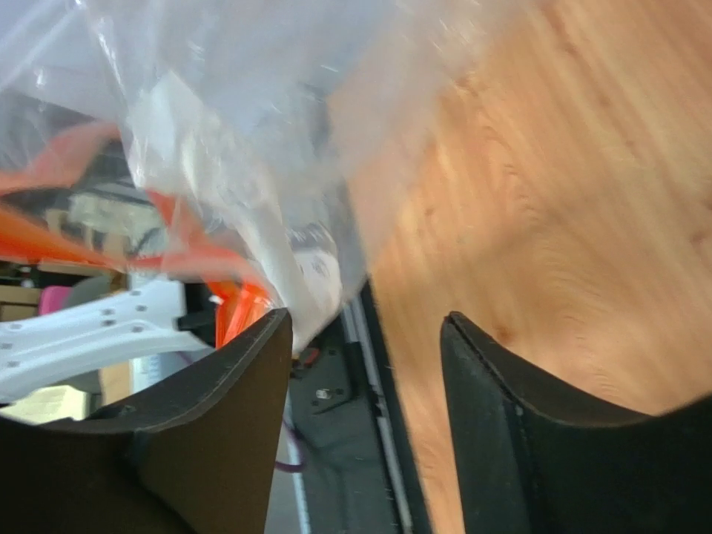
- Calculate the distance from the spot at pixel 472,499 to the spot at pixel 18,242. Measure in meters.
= 0.197
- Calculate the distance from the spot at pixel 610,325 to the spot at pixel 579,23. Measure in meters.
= 0.222
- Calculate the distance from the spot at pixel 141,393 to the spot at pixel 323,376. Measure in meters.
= 0.412
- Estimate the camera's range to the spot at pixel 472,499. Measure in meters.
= 0.106
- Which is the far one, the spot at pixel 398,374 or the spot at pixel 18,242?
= spot at pixel 398,374
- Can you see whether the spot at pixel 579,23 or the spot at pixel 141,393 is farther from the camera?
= spot at pixel 579,23
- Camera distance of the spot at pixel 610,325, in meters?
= 0.303
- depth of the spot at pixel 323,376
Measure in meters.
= 0.489
